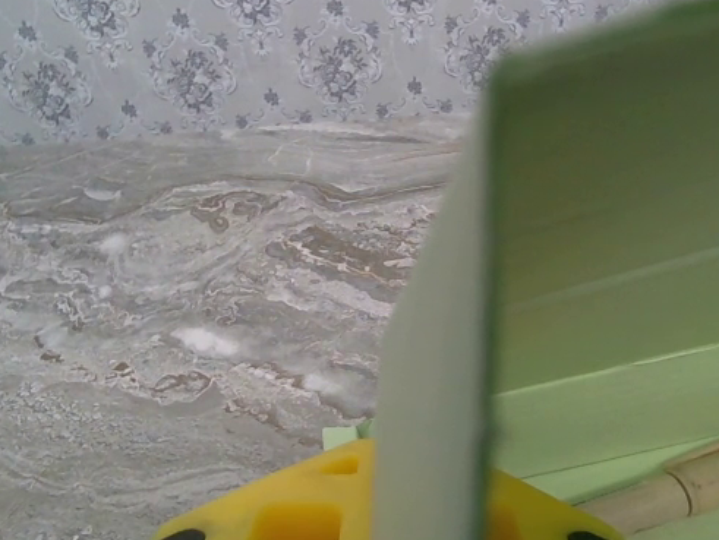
the spot at x=122, y=240 z-depth: 318 millimeters
the spot at x=185, y=310 observed depth: 260 millimeters
the spot at x=68, y=390 depth estimate: 224 millimeters
